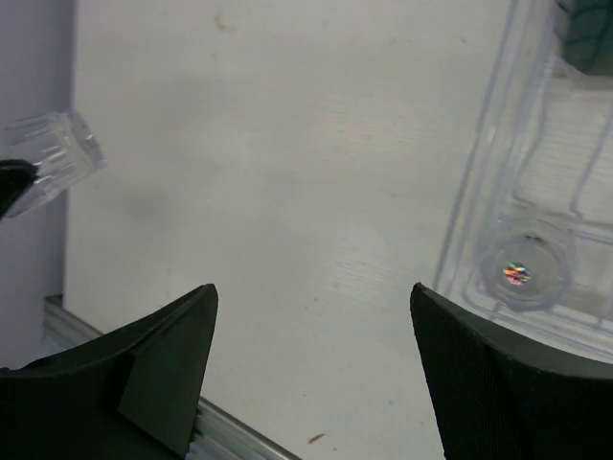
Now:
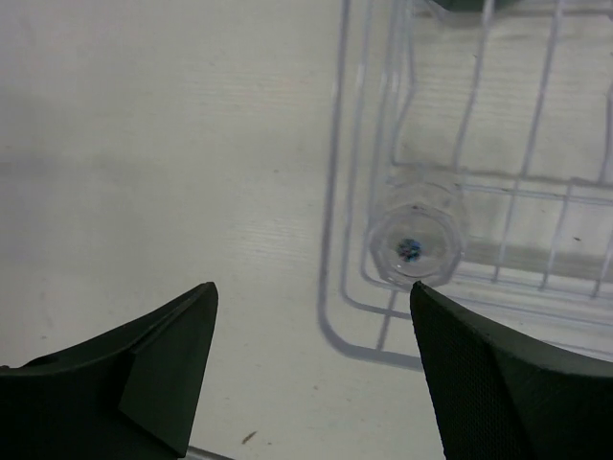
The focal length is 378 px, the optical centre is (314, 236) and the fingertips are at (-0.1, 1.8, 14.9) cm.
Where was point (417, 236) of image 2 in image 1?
[526, 262]
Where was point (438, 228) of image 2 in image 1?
[548, 258]
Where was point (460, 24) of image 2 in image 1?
[593, 86]
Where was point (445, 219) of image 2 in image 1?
[556, 252]
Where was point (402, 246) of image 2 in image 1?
[510, 269]
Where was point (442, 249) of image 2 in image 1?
[548, 280]
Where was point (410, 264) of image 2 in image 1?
[515, 285]
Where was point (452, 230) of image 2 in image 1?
[561, 263]
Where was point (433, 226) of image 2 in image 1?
[543, 255]
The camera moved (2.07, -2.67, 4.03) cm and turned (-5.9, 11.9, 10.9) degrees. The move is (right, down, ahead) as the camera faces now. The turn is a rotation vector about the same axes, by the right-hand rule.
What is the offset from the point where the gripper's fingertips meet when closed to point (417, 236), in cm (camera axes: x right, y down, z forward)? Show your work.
Same point in image 1: (526, 262)
Lens distortion: small
With the camera's turn undone = (526, 262) rotated by (5.9, -11.9, -10.9) degrees = (431, 192)
Parallax in y = 192 − 236 = -44 px
Pixels from centre = 192 − 236 = -44 px
Depth = (focal length × move down − pixels from centre × move ahead) / parallax = (378 × (-2.67) − (-44) × 4.03) / (-44) = (-1009.26 − (-177.32)) / (-44) = -831.94 / (-44) = 18.9 cm
Right of the camera = (x − centre x) × depth / focal length = (417 − 314) × 18.9 / 378 = 5.1 cm
Down from the camera = (y − centre y) × depth / focal length = (236 − 236) × 18.9 / 378 = 0.0 cm
From the fingertips = (right, down, depth) − fingertips = (5.1, 0.0, 18.9) − (-0.1, 1.8, 14.9) = (5.2, -1.8, 4.0) cm
Between the fingers? no
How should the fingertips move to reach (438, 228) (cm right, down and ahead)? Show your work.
Same point in image 1: (548, 258)
Lens distortion: small
With the camera's turn undone = (548, 258) rotated by (5.9, -11.9, -10.9) degrees = (448, 185)
Parallax in y = 185 − 228 = -43 px
Pixels from centre = 185 − 236 = -51 px
Depth = (focal length × move down − pixels from centre × move ahead) / parallax = (378 × (-2.67) − (-51) × 4.03) / (-43) = (-1009.26 − (-205.53)) / (-43) = -803.73 / (-43) = 18.7 cm
Right of the camera = (x − centre x) × depth / focal length = (438 − 314) × 18.7 / 378 = 6.1 cm
Down from the camera = (y − centre y) × depth / focal length = (228 − 236) × 18.7 / 378 = -0.4 cm
From the fingertips = (right, down, depth) − fingertips = (6.1, -0.4, 18.7) − (-0.1, 1.8, 14.9) = (6.2, -2.2, 3.8) cm
Between the fingers? no
